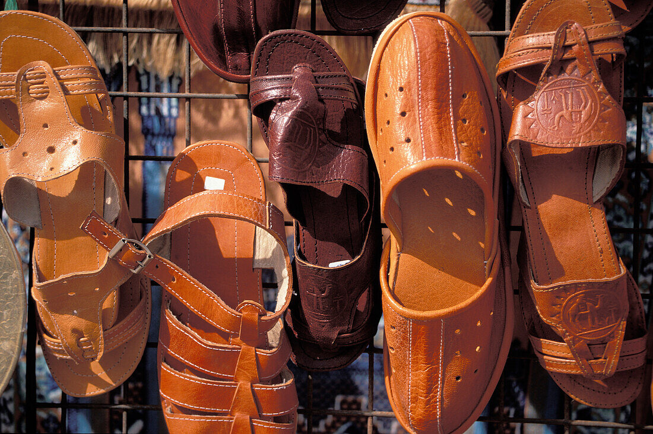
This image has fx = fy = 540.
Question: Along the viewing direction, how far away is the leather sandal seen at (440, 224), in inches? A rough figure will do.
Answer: 15 inches

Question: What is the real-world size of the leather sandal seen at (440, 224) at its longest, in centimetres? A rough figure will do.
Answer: 28 centimetres

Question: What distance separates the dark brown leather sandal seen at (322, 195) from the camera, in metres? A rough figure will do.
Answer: 0.40 metres

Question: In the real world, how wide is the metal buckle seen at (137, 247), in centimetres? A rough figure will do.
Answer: 2 centimetres

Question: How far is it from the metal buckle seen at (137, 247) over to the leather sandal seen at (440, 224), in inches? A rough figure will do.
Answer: 8 inches

